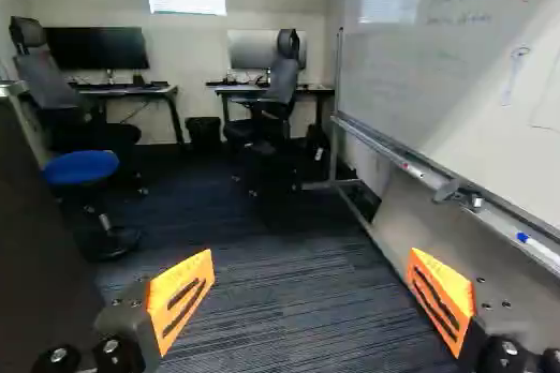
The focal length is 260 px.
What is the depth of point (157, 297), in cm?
12.7
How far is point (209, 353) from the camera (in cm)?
103.7
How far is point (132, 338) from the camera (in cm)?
10.9
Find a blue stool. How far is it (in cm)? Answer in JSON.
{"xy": [75, 174], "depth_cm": 123.6}
